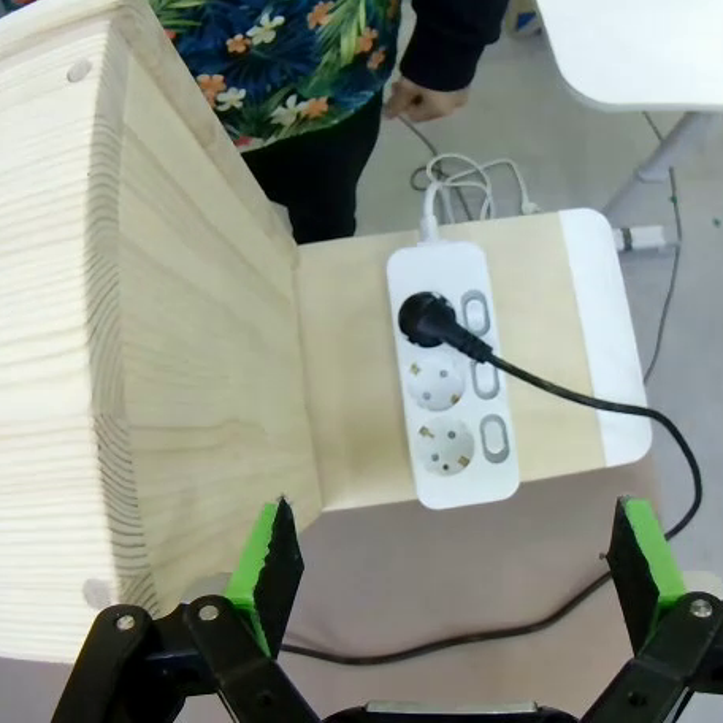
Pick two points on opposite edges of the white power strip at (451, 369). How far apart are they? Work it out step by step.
Real size ≈ 17.8 cm
Edge pixels: (433, 241), (470, 504)
Apparent size = √((470 - 433)² + (504 - 241)²) = 266 px
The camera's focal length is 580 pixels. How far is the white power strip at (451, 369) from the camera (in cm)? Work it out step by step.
Depth = focal length · real size / apparent size = 580 · 17.8 / 266 = 38.8 cm
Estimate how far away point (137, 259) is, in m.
0.152
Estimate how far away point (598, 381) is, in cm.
41.8
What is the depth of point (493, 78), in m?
1.474
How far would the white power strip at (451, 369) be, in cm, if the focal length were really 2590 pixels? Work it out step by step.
Depth = focal length · real size / apparent size = 2590 · 17.8 / 266 = 173.3 cm
